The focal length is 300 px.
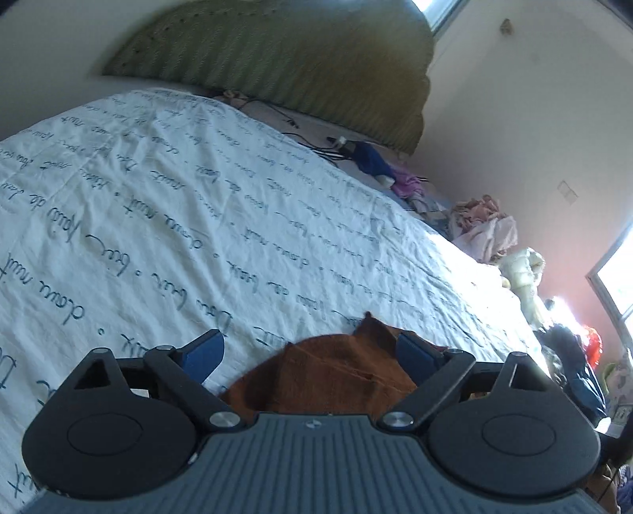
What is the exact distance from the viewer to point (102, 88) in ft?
1.894

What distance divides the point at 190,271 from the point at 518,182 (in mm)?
2305

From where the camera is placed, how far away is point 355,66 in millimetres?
1081

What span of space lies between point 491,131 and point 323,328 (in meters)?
2.289

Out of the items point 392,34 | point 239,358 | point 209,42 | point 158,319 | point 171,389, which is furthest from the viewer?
point 392,34

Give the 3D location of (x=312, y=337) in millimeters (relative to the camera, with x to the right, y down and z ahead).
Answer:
(1, 72, 284)

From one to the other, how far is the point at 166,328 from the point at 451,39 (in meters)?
2.077

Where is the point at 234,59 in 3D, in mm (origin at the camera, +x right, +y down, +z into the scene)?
(-249, -659, 760)

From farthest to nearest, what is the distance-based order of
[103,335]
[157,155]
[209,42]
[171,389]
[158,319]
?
[209,42] > [157,155] > [158,319] > [103,335] > [171,389]

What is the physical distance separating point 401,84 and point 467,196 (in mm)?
1064

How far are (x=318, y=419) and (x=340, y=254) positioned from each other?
37.9 centimetres

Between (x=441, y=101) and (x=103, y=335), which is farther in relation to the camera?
(x=441, y=101)

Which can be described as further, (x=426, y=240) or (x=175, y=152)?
(x=426, y=240)

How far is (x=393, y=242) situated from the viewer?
21.83 inches

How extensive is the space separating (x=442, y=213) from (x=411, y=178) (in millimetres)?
323

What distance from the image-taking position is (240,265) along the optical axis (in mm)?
304

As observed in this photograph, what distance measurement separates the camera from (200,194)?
332mm

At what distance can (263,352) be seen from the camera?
0.803 feet

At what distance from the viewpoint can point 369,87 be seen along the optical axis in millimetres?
1248

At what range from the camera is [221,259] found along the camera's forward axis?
0.948ft

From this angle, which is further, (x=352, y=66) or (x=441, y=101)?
(x=441, y=101)

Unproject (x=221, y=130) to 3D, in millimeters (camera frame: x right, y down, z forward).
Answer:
(-156, -232, 458)

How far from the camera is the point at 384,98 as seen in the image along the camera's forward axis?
1.388 metres
